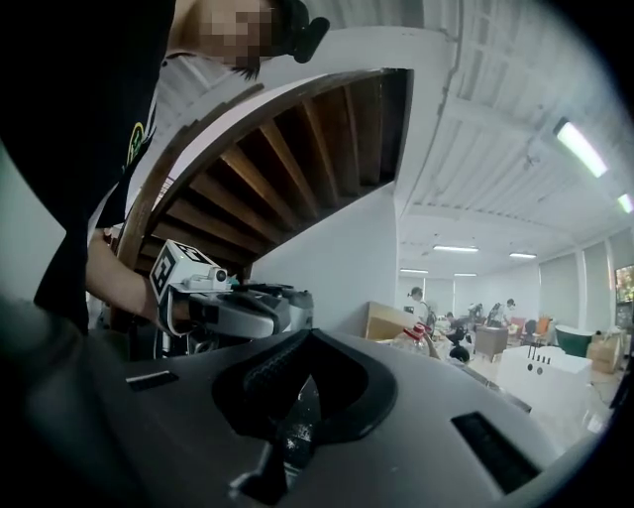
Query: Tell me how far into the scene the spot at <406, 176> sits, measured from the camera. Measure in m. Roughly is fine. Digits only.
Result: 1.3
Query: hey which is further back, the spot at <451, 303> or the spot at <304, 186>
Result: spot at <451, 303>
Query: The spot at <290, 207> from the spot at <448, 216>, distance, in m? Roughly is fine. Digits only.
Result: 2.4
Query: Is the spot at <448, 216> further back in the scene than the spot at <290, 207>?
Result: yes
